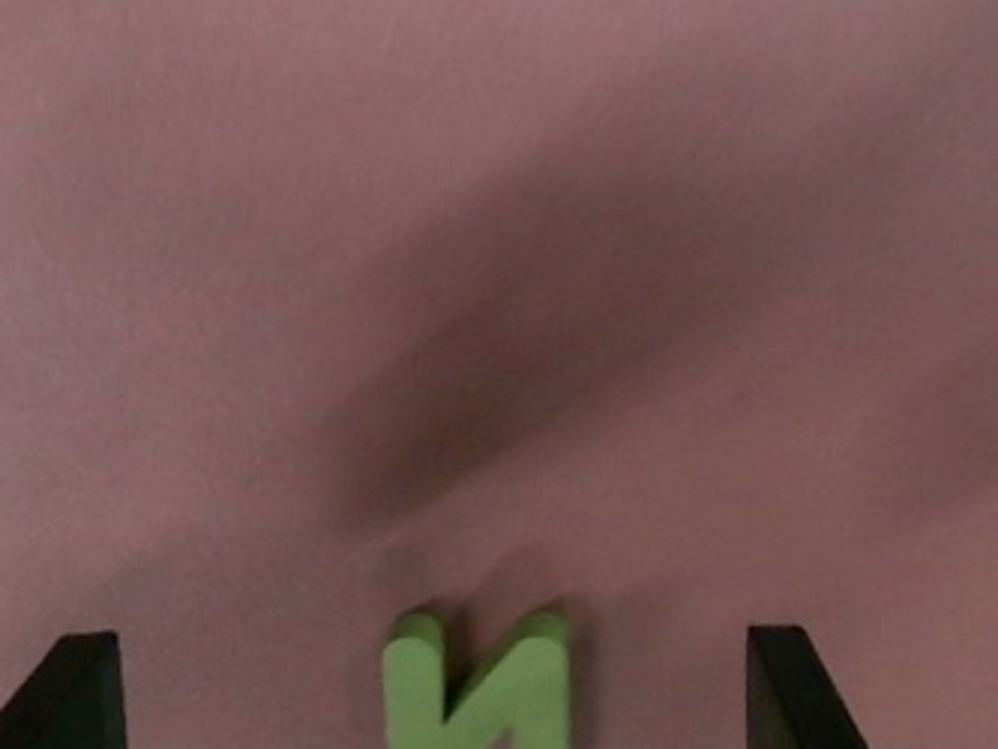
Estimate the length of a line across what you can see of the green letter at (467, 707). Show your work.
Physical span ≈ 2.9 cm
Edges: (388, 707), (567, 707)
Span in the image = 567 - 388 = 179 px
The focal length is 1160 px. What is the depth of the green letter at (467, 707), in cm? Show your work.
Distance = focal length * physical span / span in the image = 1160 * 2.9 / 179 = 18.8 cm
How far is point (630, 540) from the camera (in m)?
0.189
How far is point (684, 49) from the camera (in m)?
0.171
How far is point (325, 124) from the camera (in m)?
0.175
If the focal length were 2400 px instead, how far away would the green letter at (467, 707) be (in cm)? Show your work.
Distance = focal length * physical span / span in the image = 2400 * 2.9 / 179 = 38.9 cm
